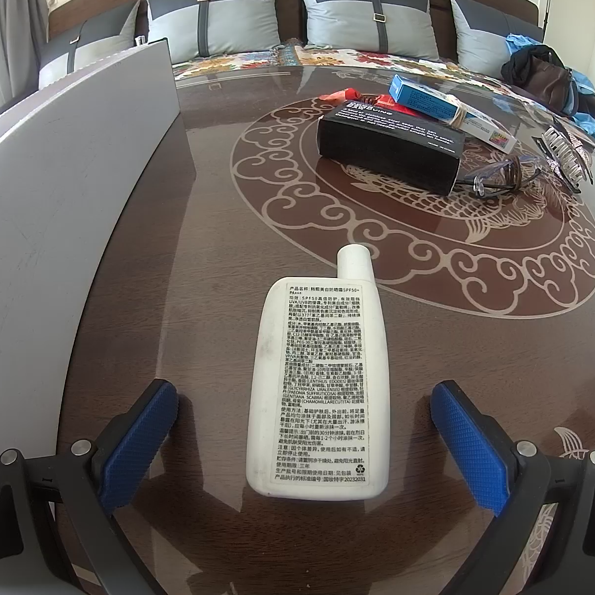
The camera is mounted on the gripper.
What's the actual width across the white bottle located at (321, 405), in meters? Best guess: 0.048 m.
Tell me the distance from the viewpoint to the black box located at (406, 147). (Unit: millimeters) 175 mm.
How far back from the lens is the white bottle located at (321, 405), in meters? It's 0.098 m away.
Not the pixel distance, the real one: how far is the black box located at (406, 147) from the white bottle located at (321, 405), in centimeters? Close to 16.8 cm.
